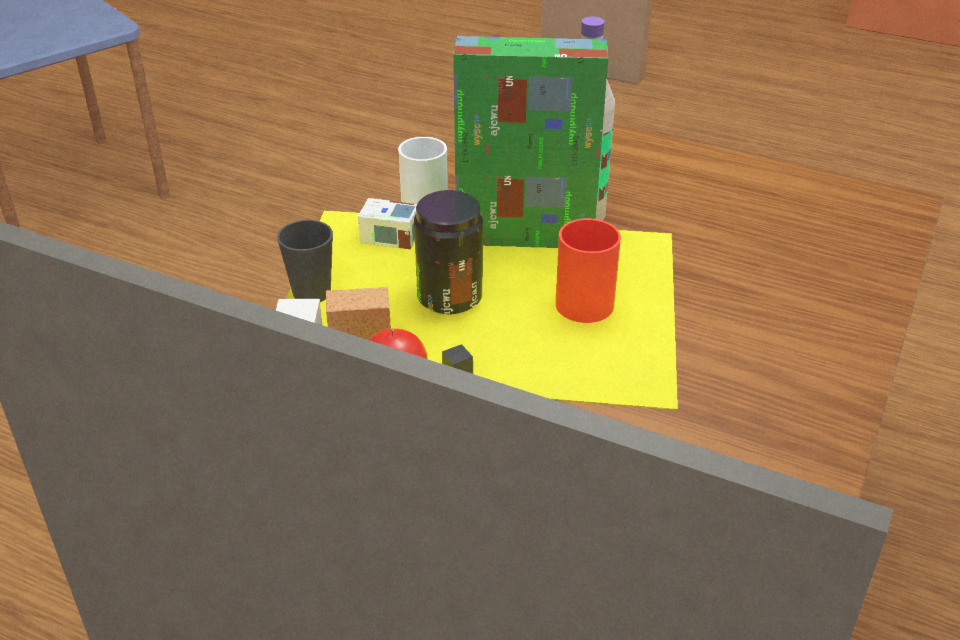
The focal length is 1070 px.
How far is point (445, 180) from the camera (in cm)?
158.3
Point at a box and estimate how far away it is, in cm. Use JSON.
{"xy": [529, 133], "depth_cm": 142.3}
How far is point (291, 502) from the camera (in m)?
0.88
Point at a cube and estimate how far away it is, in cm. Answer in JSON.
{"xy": [458, 358], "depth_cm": 129.9}
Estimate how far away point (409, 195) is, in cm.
158.1
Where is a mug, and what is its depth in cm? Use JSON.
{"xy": [587, 270], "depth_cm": 134.7}
